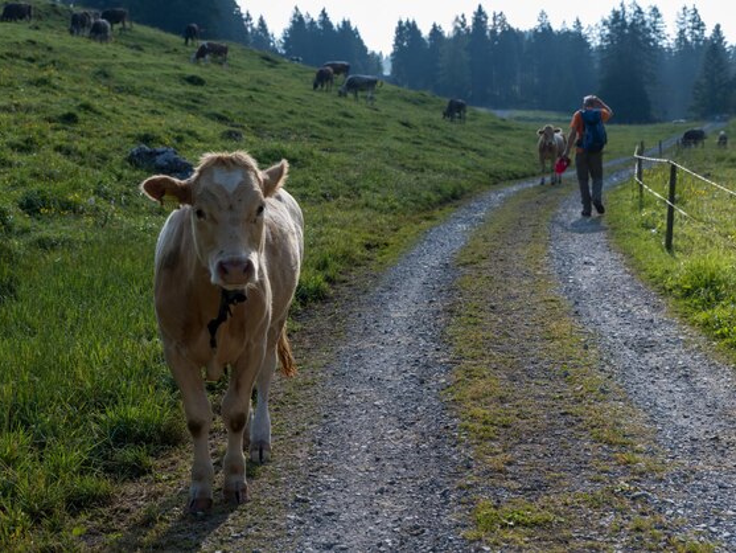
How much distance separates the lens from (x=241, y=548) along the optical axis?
15.6 ft

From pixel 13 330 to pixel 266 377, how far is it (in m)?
3.20

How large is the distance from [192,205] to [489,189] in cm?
2133

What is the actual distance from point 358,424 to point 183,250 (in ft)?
7.47

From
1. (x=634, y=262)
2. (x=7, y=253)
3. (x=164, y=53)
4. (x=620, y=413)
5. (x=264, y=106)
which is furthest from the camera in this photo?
(x=164, y=53)

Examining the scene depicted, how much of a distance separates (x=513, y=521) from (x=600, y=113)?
14629 mm

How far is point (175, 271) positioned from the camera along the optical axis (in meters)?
5.57

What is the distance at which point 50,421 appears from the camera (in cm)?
616

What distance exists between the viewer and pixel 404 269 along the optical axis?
529 inches

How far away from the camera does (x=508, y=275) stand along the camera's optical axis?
493 inches

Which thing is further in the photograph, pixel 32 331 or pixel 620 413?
pixel 32 331

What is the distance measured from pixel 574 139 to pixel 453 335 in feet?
34.7

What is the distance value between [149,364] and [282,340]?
131 cm

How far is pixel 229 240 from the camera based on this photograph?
4.95 metres

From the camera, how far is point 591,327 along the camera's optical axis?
30.9 feet

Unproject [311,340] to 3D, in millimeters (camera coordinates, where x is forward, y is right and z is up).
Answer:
(9624, -706, -796)

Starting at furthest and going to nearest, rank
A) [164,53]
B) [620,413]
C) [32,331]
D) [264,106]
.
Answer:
1. [164,53]
2. [264,106]
3. [32,331]
4. [620,413]

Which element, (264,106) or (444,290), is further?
(264,106)

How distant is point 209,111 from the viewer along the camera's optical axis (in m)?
30.6

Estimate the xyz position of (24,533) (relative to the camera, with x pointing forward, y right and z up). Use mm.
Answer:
(4877, -2163, -1618)

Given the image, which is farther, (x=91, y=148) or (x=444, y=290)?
(x=91, y=148)

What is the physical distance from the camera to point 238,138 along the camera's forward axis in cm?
2632

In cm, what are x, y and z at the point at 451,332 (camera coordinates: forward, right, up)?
(947, 102, -69)
